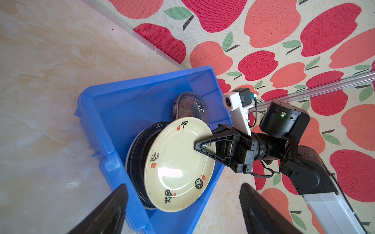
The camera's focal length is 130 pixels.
**How much lateral travel brings the tool tip in line with the cream plate at (176, 168) in inches? Return JSON. Use signs: + is right.**
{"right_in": -0.5}

**How far does the camera sit from the cream plate at (176, 168) in inches? Return JSON.**
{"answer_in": 9.5}

